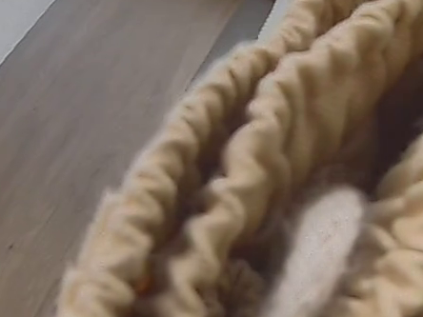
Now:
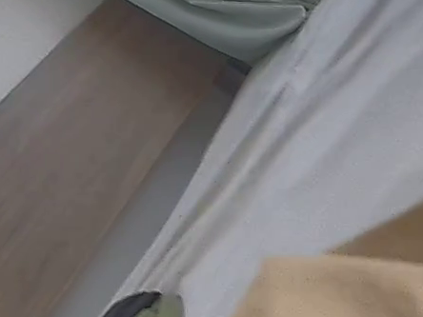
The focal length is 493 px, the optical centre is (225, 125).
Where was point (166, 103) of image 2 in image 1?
[206, 10]
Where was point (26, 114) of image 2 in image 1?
[65, 31]
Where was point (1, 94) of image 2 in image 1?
[38, 15]
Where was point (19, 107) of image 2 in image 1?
[57, 25]
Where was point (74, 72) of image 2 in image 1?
out of view
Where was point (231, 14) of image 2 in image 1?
out of view
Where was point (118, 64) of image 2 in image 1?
out of view
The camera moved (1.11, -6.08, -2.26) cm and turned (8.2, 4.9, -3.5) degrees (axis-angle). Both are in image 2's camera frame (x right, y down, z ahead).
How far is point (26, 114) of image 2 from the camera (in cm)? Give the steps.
Same point in image 1: (65, 31)
Lens distortion: too large to triangulate
Depth by eye ≈ 112.6 cm
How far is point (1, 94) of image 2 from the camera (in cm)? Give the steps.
Same point in image 1: (38, 15)
Lens distortion: too large to triangulate
Depth by eye ≈ 115.7 cm
